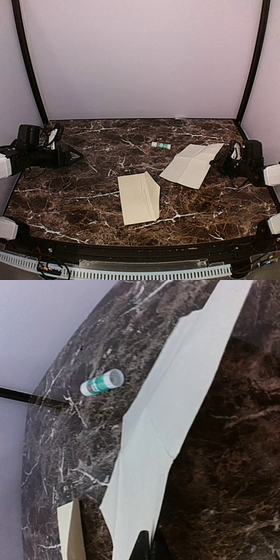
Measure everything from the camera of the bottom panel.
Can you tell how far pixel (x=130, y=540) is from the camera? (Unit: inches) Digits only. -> 8.7
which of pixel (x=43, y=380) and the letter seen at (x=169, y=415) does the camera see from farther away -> pixel (x=43, y=380)
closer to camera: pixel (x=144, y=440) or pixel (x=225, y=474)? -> pixel (x=225, y=474)
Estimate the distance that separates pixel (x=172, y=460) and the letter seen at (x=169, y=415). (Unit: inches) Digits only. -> 1.6
